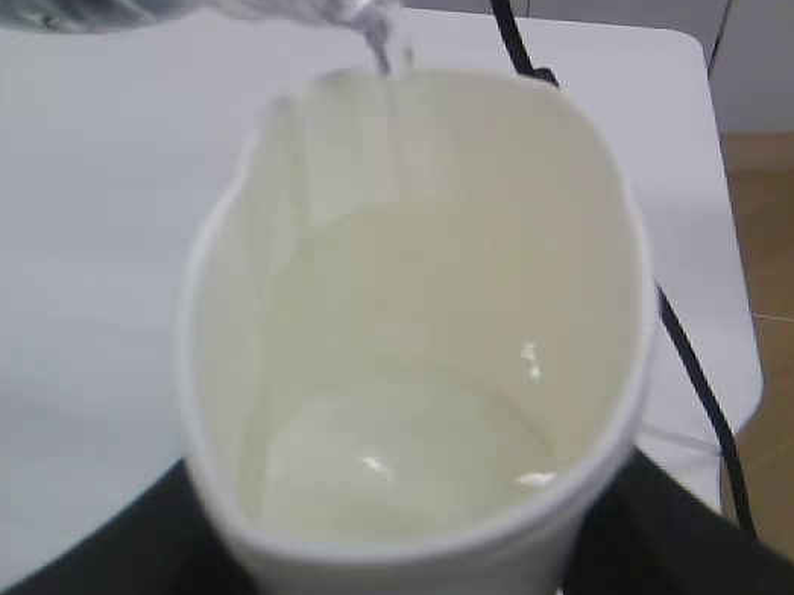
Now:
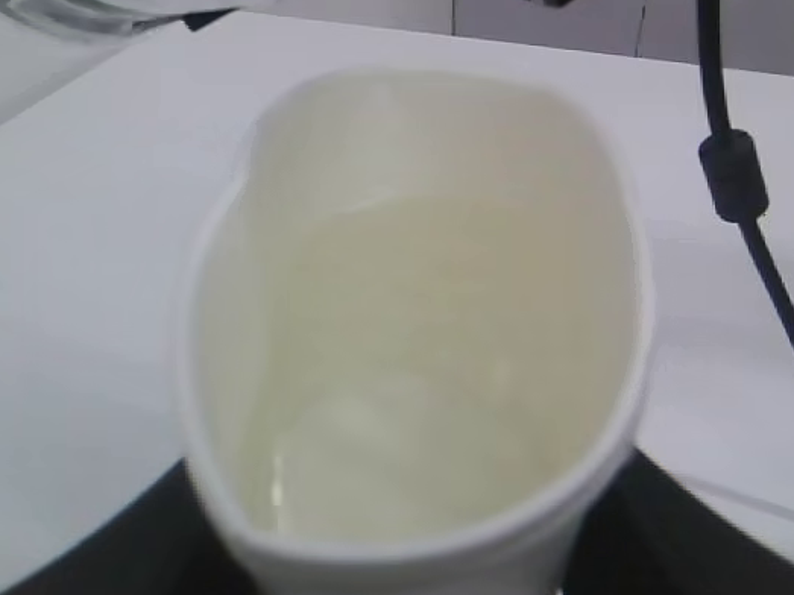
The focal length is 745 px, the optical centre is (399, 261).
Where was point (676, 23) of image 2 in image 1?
out of view
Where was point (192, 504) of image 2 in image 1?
on the gripper
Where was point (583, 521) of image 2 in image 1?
on the gripper
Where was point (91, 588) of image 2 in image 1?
on the gripper
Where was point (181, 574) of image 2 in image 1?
on the gripper
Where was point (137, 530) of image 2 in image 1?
on the gripper
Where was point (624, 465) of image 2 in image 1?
on the gripper
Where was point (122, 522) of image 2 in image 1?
on the gripper
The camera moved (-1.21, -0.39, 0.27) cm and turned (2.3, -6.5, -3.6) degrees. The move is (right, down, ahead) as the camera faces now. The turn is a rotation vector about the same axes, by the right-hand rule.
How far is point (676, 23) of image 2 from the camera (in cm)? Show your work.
In image 1: out of view, so can't triangulate
Depth by eye ~ 149.5 cm
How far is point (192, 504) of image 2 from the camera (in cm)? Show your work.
In image 1: it moves with the camera, so can't triangulate
Depth by eye ~ 8.7 cm
